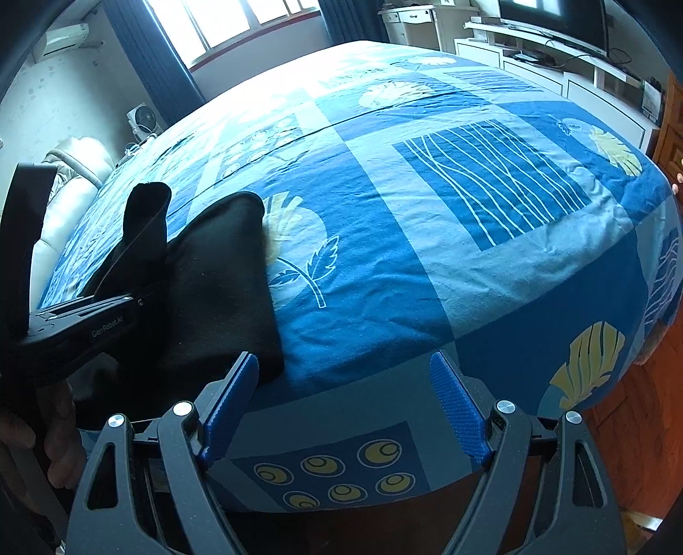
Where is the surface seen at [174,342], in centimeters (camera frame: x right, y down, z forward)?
(-12.0, 3.9, 15.3)

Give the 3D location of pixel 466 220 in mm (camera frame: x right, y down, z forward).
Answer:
(88, -48, 171)

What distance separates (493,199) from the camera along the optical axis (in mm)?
174

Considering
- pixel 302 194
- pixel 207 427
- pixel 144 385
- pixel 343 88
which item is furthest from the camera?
pixel 343 88

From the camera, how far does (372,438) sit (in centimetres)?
15.8

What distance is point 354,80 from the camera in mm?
442

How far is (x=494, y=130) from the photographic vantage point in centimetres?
22.4

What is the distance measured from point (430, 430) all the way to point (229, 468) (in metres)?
0.171

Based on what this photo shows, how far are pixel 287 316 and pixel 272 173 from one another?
0.646 feet

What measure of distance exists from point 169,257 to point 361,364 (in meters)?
0.190

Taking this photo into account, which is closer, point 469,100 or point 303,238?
point 303,238

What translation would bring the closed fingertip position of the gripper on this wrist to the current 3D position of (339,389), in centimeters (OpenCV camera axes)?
(-0.4, 2.5, 1.8)

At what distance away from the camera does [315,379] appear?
0.490 feet

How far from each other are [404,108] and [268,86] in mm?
706

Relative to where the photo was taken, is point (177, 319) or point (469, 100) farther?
point (469, 100)

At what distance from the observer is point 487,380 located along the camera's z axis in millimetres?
147

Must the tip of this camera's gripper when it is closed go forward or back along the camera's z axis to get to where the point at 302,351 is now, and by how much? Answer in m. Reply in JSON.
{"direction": "forward", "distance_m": 0.028}

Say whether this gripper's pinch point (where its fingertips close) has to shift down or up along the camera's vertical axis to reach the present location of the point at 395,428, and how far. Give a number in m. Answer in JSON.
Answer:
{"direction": "down", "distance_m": 0.059}

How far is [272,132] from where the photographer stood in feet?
1.213

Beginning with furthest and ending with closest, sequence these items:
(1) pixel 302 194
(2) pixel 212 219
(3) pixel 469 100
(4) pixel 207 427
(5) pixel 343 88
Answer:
(5) pixel 343 88 > (3) pixel 469 100 > (1) pixel 302 194 > (2) pixel 212 219 > (4) pixel 207 427

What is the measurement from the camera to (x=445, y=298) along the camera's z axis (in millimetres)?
149

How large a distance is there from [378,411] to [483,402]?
0.091 m

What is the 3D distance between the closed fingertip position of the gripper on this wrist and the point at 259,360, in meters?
0.051

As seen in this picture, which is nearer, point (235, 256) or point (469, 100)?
point (235, 256)

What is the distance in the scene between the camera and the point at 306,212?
0.224 metres

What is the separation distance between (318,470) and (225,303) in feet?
0.483

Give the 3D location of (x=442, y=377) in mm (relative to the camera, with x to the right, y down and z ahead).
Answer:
(40, 38, 98)
